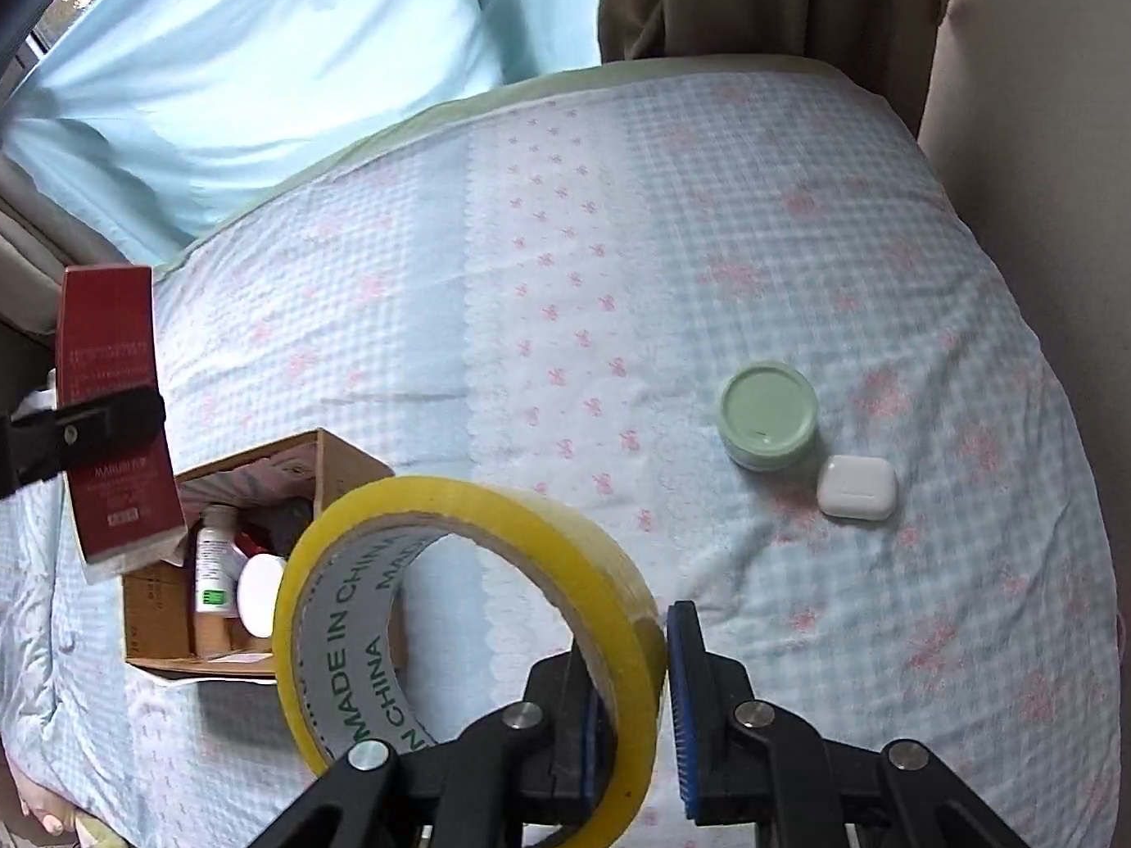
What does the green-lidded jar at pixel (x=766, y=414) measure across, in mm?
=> Roughly 68 mm.
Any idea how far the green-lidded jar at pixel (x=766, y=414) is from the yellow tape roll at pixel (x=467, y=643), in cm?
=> Roughly 26.9 cm.
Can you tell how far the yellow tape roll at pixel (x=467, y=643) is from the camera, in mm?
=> Roughly 348 mm.
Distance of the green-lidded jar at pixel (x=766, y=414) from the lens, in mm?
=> Roughly 319 mm.
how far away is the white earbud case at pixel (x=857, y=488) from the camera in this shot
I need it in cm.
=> Roughly 32.1 cm.
